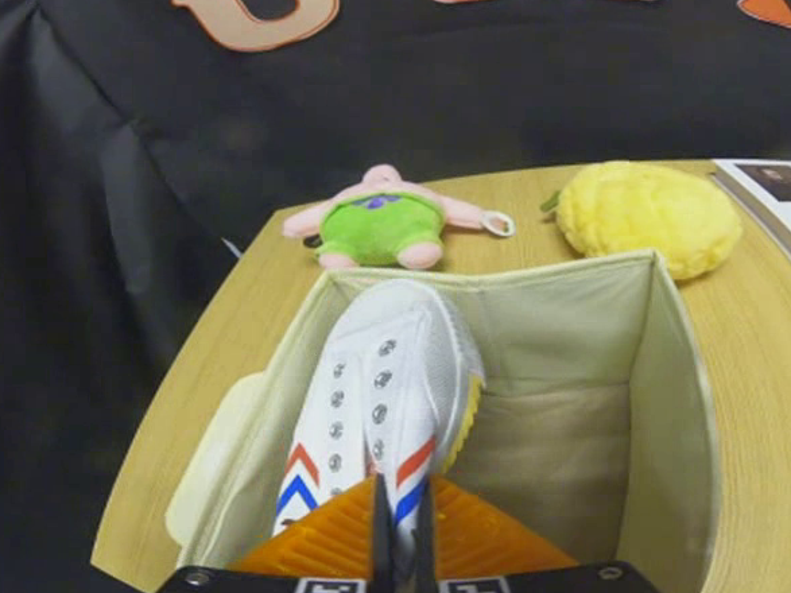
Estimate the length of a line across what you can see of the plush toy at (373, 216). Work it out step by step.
Actual size ≈ 25.5 cm
Endpoints: (294, 215), (510, 218)
Apparent size = √((510 − 294)² + (218 − 215)²) = 216 px
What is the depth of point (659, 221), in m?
0.305
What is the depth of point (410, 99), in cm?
62.1
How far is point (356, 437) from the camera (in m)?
0.146
